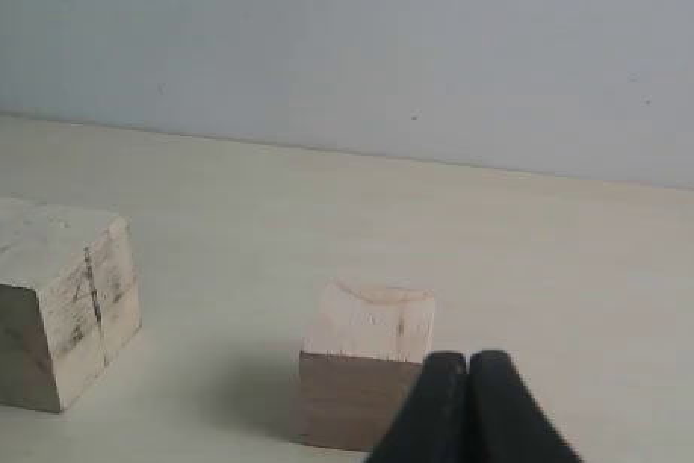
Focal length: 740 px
Query: My fingers vs the largest: how far apart, left to right in cm? Return JSON. Positive means right.
Result: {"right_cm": -19.8}
Query: How far away does the largest sit from the point where this was shot in cm? Return JSON.
Result: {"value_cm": 37.0}
